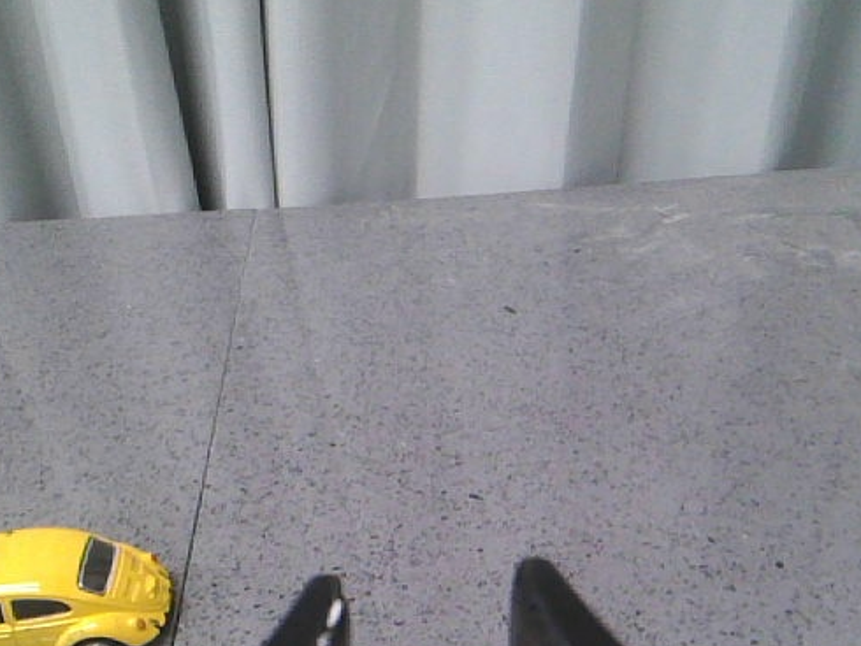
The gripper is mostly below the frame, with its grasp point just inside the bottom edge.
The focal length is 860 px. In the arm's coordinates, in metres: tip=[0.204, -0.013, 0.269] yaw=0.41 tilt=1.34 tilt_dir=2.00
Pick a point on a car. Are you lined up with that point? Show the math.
Car: at (34, 595)
Spot straight below the gripper: below the image
Offset right in the image ≈ -0.149 m
Offset up in the image ≈ 0.131 m
Image right, in the arm's axes = (cos(yaw), sin(yaw)) = (cos(0.41), sin(0.41)) = (0.917, 0.399)
Image up, in the arm's axes = (-sin(yaw), cos(yaw)) = (-0.399, 0.917)
Move = offset right × image right + offset up × image up = -0.149 × (0.917, 0.399) + 0.131 × (-0.399, 0.917) = (-0.189, 0.061) m
Target = tip + move = (0.204, -0.013) + (-0.189, 0.061) = (0.015, 0.048) m
Distance to move = √((-0.189)² + 0.061²) = 0.199 m
Lined up (within 0.02 m)? 0.199 ≥ 0.02, so no
